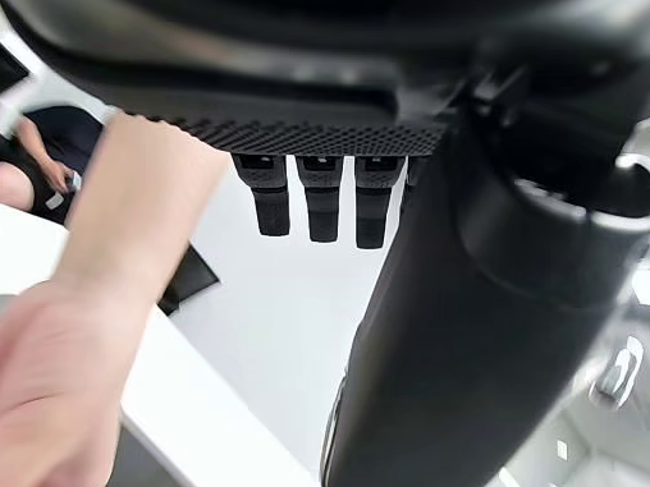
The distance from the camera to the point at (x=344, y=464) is 7.3 cm.
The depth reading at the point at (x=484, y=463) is 6.2 cm.
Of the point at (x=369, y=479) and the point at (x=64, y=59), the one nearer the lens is the point at (x=64, y=59).
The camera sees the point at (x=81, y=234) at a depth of 21.7 cm.
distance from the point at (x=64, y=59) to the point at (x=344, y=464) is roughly 8.0 cm
